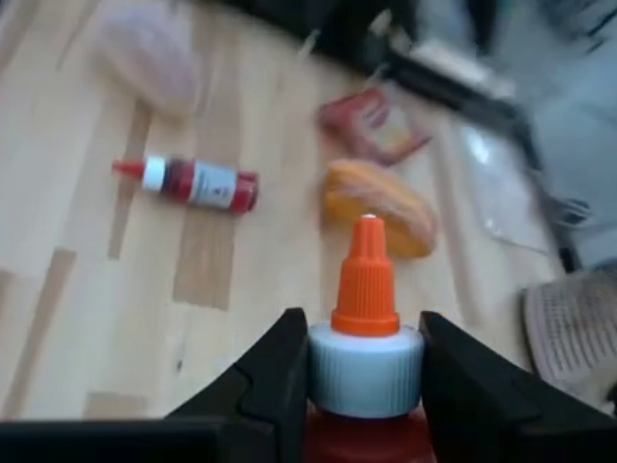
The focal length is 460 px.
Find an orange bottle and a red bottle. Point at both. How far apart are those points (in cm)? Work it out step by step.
Orange bottle: at (367, 441), depth ≈ 8.8 cm
Red bottle: at (200, 183), depth ≈ 38.0 cm
Gap across the image ≈ 14.5 cm
Depth gap = 38.0 - 8.8 = 29.2 cm
Distance = sqrt(gap across the image^2 + depth gap^2) = sqrt(14.5^2 + 29.2^2) = 32.6 cm
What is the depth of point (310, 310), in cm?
41.0
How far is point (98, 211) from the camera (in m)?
0.357
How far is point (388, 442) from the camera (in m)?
0.088
